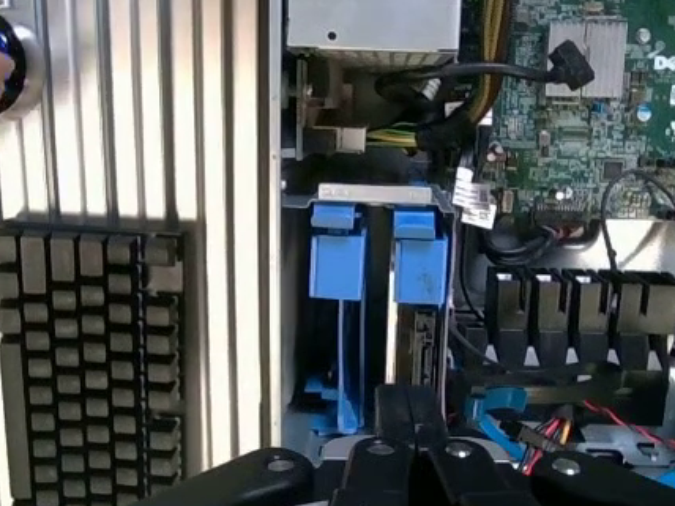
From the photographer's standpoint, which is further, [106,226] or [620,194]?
[106,226]

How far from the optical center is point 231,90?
1.300 ft

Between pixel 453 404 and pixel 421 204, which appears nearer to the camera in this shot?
pixel 421 204

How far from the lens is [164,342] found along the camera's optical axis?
39.8cm

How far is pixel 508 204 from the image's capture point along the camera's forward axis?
37.6 centimetres

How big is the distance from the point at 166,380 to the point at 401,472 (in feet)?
1.075

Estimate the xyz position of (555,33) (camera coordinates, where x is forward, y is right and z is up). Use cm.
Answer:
(34.4, 12.4, 12.5)

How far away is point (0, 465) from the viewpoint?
1.543ft

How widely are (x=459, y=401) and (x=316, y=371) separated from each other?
7.2 cm

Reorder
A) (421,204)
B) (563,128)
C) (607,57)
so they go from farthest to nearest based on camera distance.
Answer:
(563,128)
(607,57)
(421,204)

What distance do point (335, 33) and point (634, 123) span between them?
8.93 inches

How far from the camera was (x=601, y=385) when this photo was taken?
0.313m

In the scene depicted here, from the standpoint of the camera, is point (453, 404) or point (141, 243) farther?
point (141, 243)

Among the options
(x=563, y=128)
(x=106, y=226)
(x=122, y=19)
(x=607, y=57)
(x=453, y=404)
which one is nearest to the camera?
(x=453, y=404)

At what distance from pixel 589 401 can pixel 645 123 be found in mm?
170

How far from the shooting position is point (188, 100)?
1.312 ft

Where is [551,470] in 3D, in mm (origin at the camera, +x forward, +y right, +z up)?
(104, 36, -37)

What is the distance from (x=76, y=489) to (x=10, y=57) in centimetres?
28.6

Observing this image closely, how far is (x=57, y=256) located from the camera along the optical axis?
15.56 inches

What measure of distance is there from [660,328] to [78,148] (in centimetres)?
36.8

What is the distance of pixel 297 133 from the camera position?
252mm

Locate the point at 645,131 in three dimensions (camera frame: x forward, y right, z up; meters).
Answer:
(0.362, 0.185, 0.073)

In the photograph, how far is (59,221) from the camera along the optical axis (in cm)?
42.6
